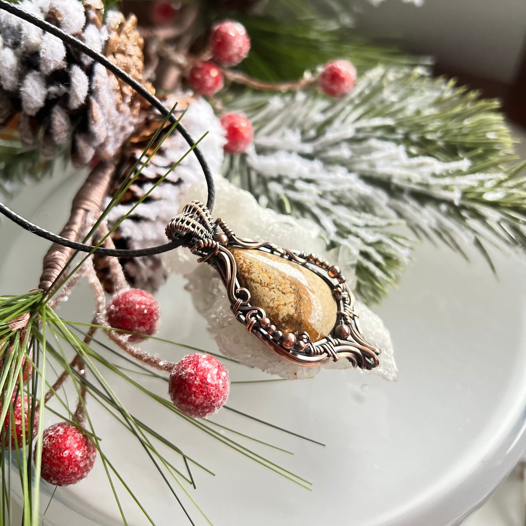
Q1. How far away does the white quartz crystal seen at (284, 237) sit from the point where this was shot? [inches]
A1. approximately 6.8 inches

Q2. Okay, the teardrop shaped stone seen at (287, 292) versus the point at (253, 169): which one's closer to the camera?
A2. the teardrop shaped stone seen at (287, 292)

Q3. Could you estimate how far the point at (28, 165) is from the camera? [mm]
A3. approximately 211 millimeters

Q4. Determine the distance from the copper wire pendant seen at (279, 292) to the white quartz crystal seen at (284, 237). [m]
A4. approximately 0.017 meters

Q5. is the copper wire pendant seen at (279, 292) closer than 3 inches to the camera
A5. nope

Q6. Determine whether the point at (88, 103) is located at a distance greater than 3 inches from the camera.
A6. yep

